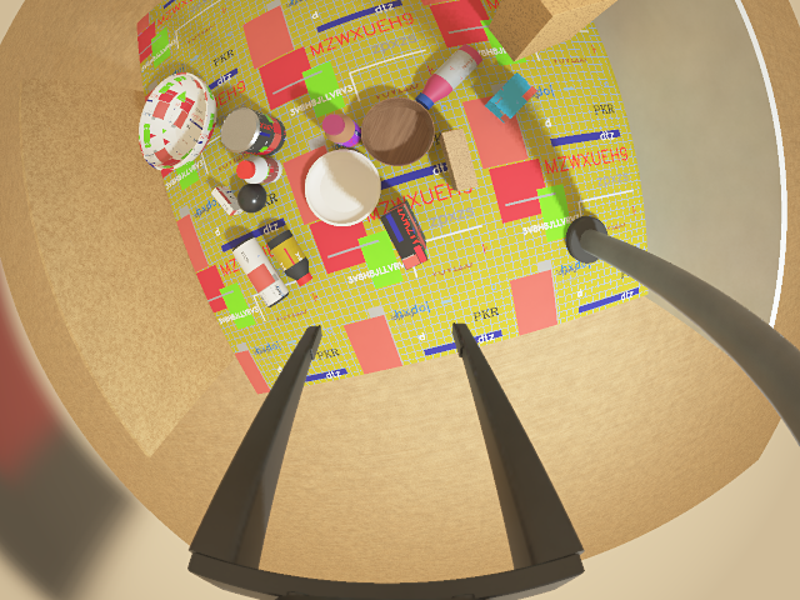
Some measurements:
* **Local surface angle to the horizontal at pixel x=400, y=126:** 0 deg
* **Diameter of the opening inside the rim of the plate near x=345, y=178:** 13 cm
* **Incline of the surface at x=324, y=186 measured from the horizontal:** 3 deg
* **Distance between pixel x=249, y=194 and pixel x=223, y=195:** 7 cm
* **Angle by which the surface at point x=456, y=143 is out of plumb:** 90 deg
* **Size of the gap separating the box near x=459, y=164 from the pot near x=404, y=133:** 1 cm
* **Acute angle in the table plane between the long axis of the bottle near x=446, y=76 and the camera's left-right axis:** 50 deg
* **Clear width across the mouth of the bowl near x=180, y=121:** 19 cm
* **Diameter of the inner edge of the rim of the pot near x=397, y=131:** 11 cm
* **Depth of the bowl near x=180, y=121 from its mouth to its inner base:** 7 cm
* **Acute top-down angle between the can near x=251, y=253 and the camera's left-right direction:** 60 deg
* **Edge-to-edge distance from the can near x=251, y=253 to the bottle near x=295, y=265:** 2 cm
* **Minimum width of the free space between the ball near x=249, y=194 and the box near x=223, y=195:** 1 cm
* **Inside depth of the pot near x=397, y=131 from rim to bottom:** 4 cm
